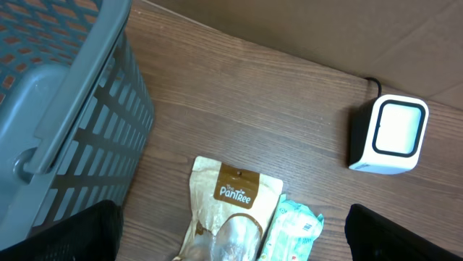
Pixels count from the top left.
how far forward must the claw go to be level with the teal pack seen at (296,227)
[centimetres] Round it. 20 cm.
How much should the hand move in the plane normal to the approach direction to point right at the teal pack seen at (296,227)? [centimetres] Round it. Right 10 cm, down 23 cm.
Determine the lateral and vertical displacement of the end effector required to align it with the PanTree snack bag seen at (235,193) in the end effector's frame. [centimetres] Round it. Right 1 cm, down 18 cm.
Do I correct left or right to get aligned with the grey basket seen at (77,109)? Left.
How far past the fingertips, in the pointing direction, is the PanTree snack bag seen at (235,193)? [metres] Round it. 0.22 m.
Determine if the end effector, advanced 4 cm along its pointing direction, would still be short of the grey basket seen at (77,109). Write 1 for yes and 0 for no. 1
